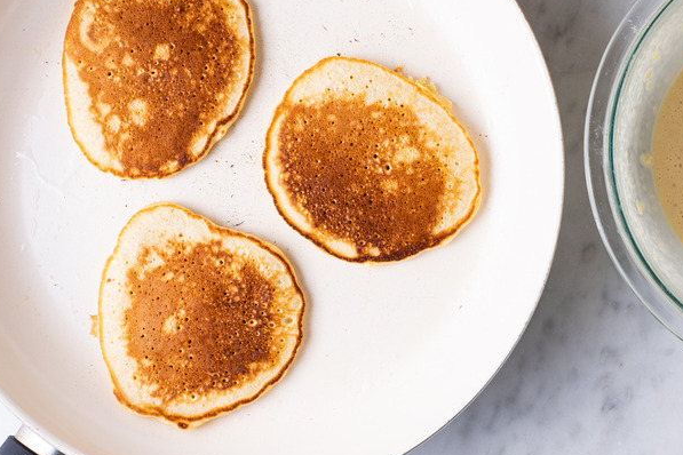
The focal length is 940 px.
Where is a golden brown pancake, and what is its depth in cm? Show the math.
Location: (195, 316)
Opposite edges: (163, 204), (222, 412)
Size in the image = √((222 - 163)² + (412 - 204)²) = 216 px
Physical size ≈ 10.2 cm
Depth = focal length · physical size / size in the image = 940 · 10.2 / 216 = 44.4 cm
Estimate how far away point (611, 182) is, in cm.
39.5
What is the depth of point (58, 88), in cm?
44.7
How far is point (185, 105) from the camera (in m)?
0.44
